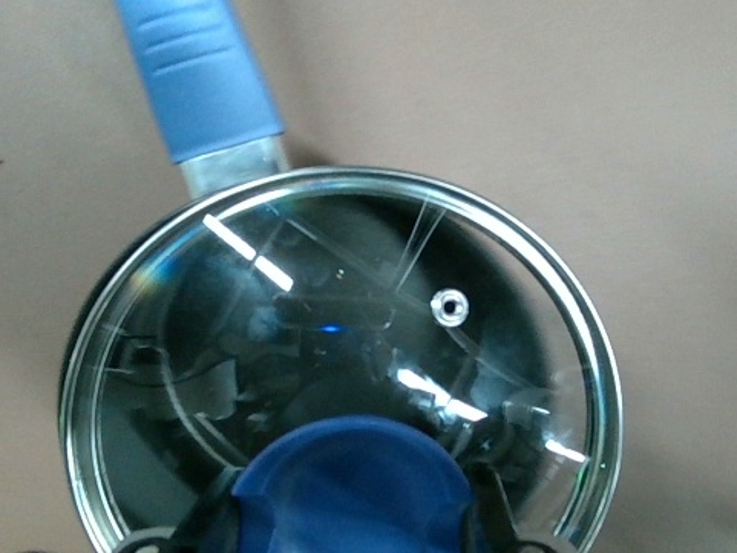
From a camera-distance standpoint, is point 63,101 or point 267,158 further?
point 63,101

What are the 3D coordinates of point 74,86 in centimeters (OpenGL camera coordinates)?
(-12.7, 8.2, -26.4)

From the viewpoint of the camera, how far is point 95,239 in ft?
0.899

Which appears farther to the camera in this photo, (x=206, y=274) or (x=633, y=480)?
(x=633, y=480)

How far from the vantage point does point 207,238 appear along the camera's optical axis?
17.6cm

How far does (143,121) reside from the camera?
0.267 metres

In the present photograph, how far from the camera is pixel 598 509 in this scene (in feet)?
0.596

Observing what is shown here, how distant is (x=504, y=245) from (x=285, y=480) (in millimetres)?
93

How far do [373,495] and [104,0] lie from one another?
23.6cm

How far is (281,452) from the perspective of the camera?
137mm

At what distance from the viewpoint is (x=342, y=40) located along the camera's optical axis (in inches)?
10.45

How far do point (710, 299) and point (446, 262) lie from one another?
18.5 cm

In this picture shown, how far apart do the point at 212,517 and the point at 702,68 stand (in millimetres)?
284

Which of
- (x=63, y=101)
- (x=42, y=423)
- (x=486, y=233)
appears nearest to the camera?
(x=486, y=233)

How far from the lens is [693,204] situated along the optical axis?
0.285 meters

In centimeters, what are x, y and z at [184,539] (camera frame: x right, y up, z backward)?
(-3.7, -5.4, -12.1)

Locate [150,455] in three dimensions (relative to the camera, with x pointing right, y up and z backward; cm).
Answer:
(-6.7, -5.6, -18.5)

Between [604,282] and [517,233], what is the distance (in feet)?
0.440

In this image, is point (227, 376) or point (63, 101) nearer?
point (227, 376)

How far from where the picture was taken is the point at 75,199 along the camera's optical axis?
0.889ft

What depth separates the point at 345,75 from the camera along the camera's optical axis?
0.879 ft

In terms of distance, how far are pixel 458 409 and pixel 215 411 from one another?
77mm

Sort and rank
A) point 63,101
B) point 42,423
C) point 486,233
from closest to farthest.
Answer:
point 486,233
point 63,101
point 42,423
